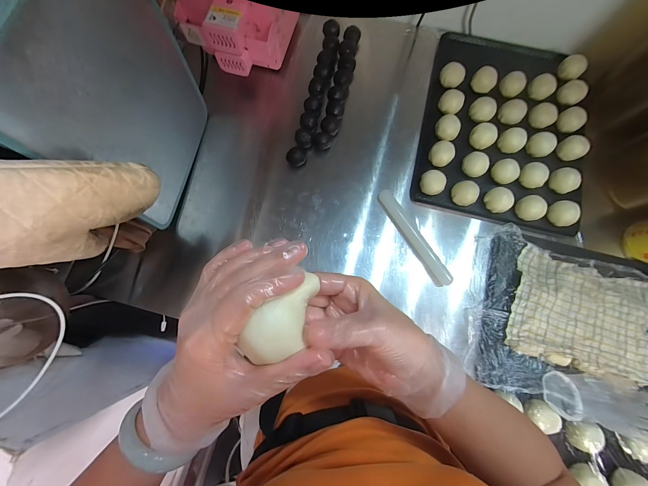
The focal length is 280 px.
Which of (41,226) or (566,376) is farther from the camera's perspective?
(566,376)

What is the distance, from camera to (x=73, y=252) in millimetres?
346

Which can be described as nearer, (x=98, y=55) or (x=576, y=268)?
(x=98, y=55)

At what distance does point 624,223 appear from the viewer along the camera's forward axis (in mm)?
592

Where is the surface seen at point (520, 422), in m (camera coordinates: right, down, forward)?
(0.189, 0.173, 0.264)

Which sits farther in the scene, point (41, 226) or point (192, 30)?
point (192, 30)

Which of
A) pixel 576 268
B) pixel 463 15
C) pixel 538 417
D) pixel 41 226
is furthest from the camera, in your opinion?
pixel 463 15

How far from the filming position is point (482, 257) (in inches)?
21.90

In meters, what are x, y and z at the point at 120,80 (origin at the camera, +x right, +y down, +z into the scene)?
(-0.270, -0.216, 0.366)

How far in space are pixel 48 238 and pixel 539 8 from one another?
1.054 meters

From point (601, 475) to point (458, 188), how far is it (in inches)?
21.37

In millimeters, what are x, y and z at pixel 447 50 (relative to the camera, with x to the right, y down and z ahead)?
(296, -464, 663)

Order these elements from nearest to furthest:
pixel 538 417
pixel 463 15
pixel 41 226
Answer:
pixel 41 226
pixel 538 417
pixel 463 15

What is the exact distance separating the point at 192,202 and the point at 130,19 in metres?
0.329

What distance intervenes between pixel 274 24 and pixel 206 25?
0.126 metres

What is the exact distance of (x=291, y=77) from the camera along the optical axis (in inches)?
26.13

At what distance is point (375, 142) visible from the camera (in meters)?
0.624

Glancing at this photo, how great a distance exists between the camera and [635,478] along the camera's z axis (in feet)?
1.510

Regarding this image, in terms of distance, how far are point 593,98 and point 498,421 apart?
2.736 feet

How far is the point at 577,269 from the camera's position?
1.772 feet

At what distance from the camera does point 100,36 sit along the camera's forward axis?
32.2cm

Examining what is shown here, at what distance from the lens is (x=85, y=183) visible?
0.298m

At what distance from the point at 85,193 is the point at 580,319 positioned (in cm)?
79.1
